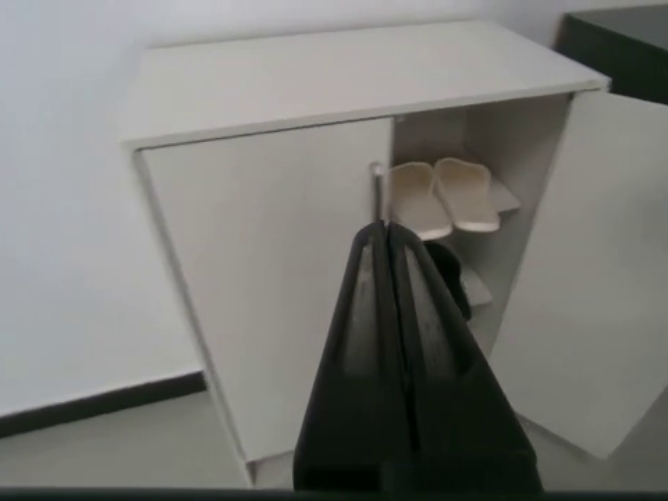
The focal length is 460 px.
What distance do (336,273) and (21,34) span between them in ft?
1.747

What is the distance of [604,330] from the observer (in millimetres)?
764

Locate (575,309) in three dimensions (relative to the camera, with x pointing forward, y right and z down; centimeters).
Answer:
(78.2, 42.9, 10.5)

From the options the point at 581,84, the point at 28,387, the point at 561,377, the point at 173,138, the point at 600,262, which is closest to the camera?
the point at 173,138

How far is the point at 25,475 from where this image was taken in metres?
1.054

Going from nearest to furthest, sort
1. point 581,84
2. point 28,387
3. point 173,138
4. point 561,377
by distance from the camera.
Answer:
point 173,138, point 581,84, point 561,377, point 28,387

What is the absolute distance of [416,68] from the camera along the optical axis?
1.955 feet

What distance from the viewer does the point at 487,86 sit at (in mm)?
552

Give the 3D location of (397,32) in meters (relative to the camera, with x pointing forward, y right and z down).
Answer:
(0.716, 0.101, -0.345)

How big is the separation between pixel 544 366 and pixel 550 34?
64.9cm

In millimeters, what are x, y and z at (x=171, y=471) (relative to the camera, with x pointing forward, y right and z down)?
(1068, -381, 521)

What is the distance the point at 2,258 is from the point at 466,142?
2.962 ft

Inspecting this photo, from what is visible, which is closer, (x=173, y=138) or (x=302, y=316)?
(x=173, y=138)

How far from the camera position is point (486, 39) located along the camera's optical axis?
697 mm

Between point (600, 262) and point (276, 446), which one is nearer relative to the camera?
point (600, 262)

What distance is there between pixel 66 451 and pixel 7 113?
2.680ft

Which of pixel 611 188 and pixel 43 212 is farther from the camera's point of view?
pixel 43 212

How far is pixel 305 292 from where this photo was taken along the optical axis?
2.227ft

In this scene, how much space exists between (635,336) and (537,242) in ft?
0.725

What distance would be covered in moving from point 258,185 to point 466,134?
554 millimetres

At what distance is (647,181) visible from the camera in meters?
0.611

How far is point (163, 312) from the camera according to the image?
101.1cm

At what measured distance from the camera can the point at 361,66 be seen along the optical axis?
23.77 inches
